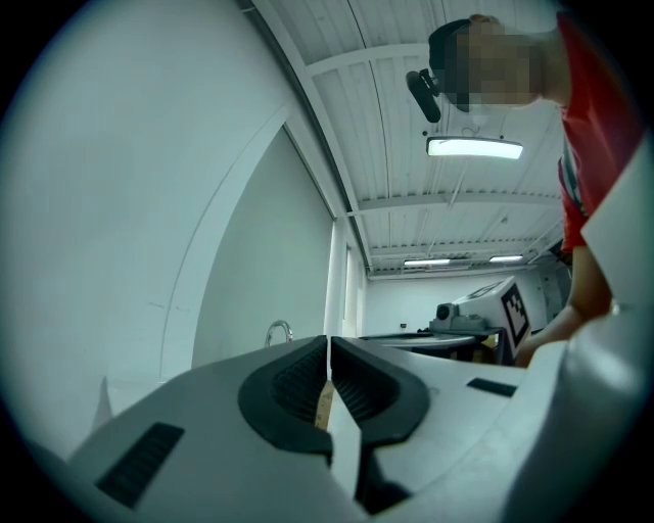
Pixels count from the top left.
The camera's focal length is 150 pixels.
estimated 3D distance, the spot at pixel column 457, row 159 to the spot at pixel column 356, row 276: 9 ft
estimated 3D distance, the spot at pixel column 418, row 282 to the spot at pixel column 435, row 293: 2 ft
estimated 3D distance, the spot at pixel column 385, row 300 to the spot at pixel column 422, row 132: 15 ft
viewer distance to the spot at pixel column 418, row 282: 15 ft
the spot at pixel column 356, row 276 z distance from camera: 11 ft
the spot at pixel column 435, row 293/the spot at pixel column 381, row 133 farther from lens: the spot at pixel column 435, row 293
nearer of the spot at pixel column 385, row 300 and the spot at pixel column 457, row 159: the spot at pixel column 457, row 159
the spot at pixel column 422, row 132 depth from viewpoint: 4 ft
